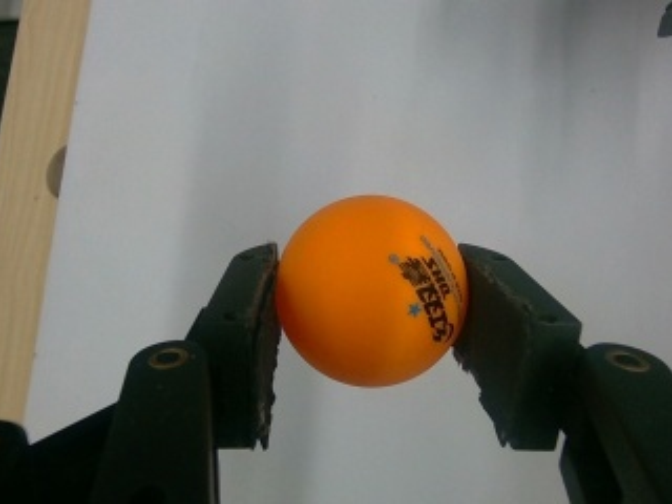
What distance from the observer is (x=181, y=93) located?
1.133 feet

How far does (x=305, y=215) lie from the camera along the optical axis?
0.31 m

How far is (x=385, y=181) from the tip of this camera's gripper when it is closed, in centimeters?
19.8

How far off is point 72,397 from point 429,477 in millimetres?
253

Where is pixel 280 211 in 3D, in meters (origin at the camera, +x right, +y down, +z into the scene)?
(-0.038, -0.028, 0.314)

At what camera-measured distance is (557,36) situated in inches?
11.55

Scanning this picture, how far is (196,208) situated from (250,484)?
0.621ft

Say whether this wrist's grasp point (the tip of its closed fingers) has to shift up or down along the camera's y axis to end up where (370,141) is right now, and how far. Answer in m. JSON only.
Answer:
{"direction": "up", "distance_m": 0.082}

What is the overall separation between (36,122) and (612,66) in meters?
0.45

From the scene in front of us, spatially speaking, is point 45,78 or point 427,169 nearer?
point 427,169

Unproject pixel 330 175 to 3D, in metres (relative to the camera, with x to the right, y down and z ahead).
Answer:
(-0.004, -0.052, 0.311)

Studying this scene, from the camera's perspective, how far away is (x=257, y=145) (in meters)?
0.33

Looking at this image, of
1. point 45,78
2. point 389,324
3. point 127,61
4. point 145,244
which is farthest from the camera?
point 45,78

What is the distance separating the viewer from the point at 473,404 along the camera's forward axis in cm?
27.0

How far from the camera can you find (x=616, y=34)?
11.26 inches

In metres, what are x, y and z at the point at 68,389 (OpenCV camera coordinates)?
(-0.195, 0.100, 0.326)

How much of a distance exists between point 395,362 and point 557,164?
0.25 metres

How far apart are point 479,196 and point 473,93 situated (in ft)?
0.23

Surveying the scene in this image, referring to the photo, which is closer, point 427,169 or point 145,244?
point 427,169

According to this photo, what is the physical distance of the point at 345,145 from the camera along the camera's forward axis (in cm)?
31.2

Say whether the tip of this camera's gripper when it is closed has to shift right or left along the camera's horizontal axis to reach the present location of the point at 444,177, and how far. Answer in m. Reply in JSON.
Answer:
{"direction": "right", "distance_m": 0.062}

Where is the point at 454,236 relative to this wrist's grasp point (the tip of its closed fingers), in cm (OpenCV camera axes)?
(6.7, -1.7, 17.4)

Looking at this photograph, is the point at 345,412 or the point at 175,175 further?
the point at 175,175

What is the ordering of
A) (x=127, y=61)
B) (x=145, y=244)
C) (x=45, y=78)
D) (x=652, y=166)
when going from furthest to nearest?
1. (x=45, y=78)
2. (x=127, y=61)
3. (x=145, y=244)
4. (x=652, y=166)

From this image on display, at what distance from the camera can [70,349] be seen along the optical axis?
0.33m

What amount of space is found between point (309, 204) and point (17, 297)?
263 mm

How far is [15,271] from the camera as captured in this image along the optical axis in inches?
14.78
